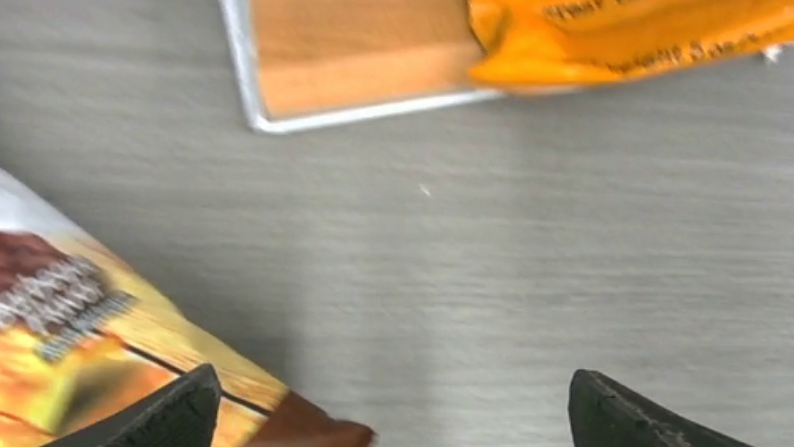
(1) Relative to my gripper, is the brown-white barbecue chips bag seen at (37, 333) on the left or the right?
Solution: I'm going with left.
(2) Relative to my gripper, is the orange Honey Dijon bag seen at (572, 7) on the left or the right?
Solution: I'm going with right.
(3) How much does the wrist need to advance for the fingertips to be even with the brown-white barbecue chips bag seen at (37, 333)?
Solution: It's 3.5 cm.
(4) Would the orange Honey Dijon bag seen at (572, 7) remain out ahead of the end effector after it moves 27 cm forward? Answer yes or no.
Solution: no
